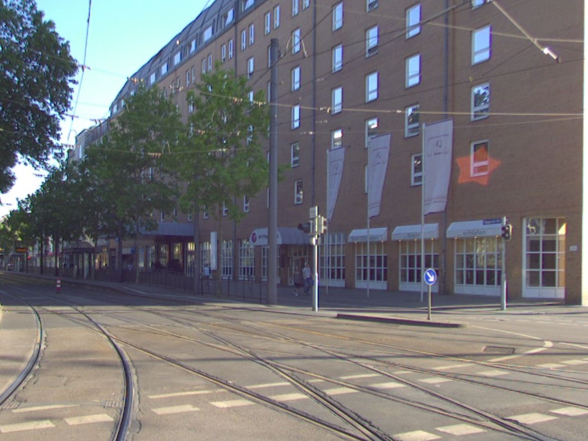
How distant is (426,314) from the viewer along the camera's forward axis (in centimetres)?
2740

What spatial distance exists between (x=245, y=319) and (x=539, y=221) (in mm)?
15921

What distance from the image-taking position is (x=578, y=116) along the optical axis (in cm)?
2849

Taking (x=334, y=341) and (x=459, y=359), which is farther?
(x=334, y=341)

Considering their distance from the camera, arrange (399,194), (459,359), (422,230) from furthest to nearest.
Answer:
(399,194), (422,230), (459,359)

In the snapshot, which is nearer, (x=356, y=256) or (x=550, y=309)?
(x=550, y=309)

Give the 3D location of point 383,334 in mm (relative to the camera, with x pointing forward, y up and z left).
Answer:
(16044, -2902, -2270)

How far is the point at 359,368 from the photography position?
1014cm

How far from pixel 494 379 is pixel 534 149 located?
889 inches

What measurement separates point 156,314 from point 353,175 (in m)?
21.1

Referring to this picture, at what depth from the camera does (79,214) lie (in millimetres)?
44525

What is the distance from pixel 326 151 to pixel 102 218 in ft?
63.0

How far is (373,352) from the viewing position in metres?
12.2

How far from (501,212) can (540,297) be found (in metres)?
4.26

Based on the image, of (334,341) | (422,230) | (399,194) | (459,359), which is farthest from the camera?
(399,194)

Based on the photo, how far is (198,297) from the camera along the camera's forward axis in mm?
28996

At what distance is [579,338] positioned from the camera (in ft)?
55.8

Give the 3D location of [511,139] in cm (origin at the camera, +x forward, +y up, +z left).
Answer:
(3100, 364, -999)

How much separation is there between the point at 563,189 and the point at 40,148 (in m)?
30.3

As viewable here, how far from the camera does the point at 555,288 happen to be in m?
35.8

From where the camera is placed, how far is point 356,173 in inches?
1566

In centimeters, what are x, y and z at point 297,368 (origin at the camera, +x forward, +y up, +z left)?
(1003, -240, -5)

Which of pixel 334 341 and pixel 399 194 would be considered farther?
pixel 399 194
